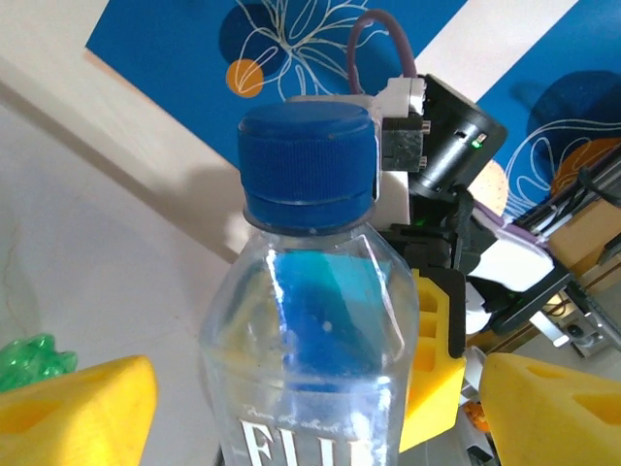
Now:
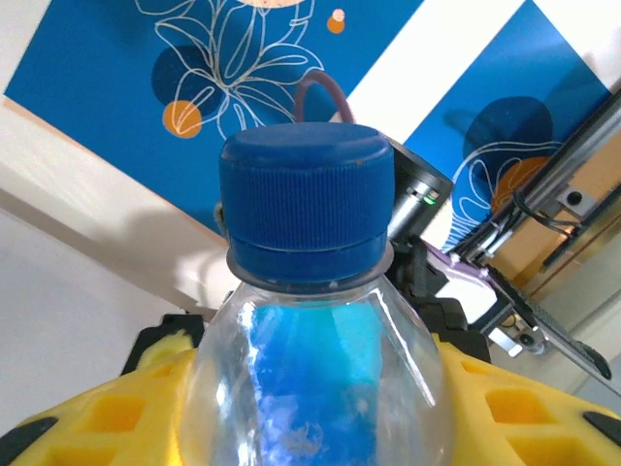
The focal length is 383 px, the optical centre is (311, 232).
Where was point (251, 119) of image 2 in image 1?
[311, 81]
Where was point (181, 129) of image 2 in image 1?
[243, 88]
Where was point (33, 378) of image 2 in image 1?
[101, 303]
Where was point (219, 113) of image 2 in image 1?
[281, 73]
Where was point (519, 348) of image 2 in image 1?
[566, 338]
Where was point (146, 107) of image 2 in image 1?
[211, 64]
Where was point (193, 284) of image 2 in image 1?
[240, 242]
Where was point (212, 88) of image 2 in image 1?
[275, 49]
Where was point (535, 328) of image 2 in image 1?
[587, 314]
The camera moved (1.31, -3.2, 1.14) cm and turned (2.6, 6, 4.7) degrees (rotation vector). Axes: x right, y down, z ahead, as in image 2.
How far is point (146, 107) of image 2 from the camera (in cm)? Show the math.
Match in image 1: (211, 64)
Lens distortion: small
Without the rotation = (211, 64) rotated by (-2.6, -6, -4.7) degrees = (156, 89)
Shift in y = 89 - 107 = -18 px
Pixels from centre = 89 - 232 = -143 px
Depth = (focal length * move down - pixels from centre * move ahead) / shift = (383 * (-3.2) - (-143) * 1.14) / (-18) = (-1225.6 - (-163.02)) / (-18) = -1062.58 / (-18) = 59.0 cm
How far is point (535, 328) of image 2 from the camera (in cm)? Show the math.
Match in image 1: (587, 314)
Lens distortion: small
Without the rotation = (587, 314) rotated by (-2.6, -6, -4.7) degrees = (538, 306)
Shift in y = 306 - 328 = -22 px
Pixels from centre = 306 - 232 = 74 px
Depth = (focal length * move down - pixels from centre * move ahead) / shift = (383 * (-3.2) - 74 * 1.14) / (-22) = (-1225.6 - 84.36) / (-22) = -1309.96 / (-22) = 59.5 cm
